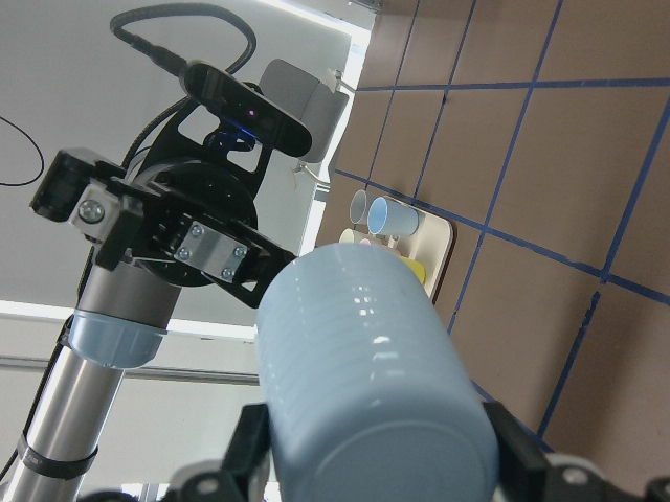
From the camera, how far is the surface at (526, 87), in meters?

0.787 m

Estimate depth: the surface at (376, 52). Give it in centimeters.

133.5 cm

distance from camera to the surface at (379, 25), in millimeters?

1343 mm

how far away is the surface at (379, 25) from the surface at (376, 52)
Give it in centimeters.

8.0 cm

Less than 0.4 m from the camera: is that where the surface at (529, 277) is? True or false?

False

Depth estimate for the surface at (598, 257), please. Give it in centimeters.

61.7 cm

